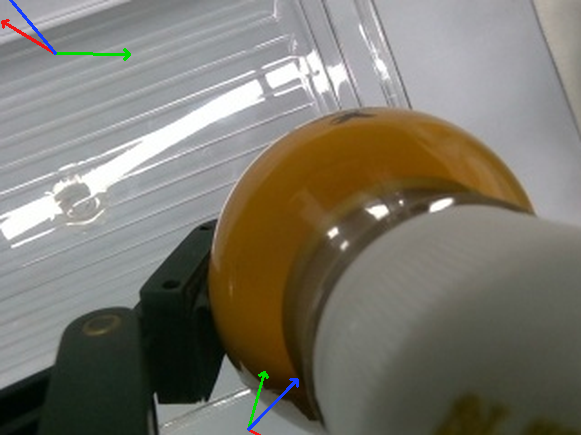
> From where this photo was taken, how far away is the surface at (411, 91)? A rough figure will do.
~194 mm
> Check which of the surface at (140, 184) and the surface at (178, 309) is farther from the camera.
the surface at (140, 184)
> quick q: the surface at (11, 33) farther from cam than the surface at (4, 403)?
yes
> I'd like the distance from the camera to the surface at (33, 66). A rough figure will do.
~182 mm
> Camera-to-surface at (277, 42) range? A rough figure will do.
~187 mm
